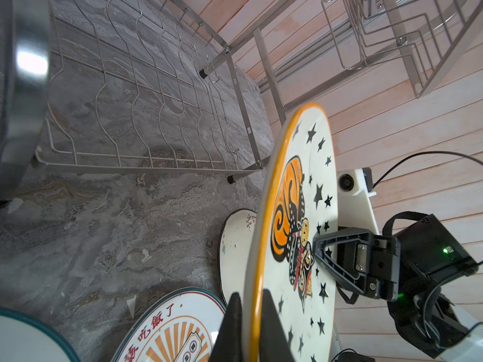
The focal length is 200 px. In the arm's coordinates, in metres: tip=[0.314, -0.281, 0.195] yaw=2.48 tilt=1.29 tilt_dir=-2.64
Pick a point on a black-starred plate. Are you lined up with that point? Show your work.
Black-starred plate: pixel (300, 175)
Going straight down, the gripper lands at: (90, 318)
Gap right in the picture ≈ 0.024 m
Gap up in the picture ≈ 0.073 m
Picture right, in the arm's axes = (cos(yaw), sin(yaw)) = (cos(2.48), sin(2.48)) = (-0.789, 0.614)
Picture up, in the arm's axes = (-sin(yaw), cos(yaw)) = (-0.614, -0.789)
Move = gap right × picture right + gap up × picture up = 0.024 × (-0.789, 0.614) + 0.073 × (-0.614, -0.789) = (-0.064, -0.043) m
New position = tip + move = (0.314, -0.281) + (-0.064, -0.043) = (0.250, -0.324) m
Length of the move = √((-0.064)² + (-0.043)²) = 0.077 m
Lined up (within 0.02 m)? 0.077 ≥ 0.02, so no
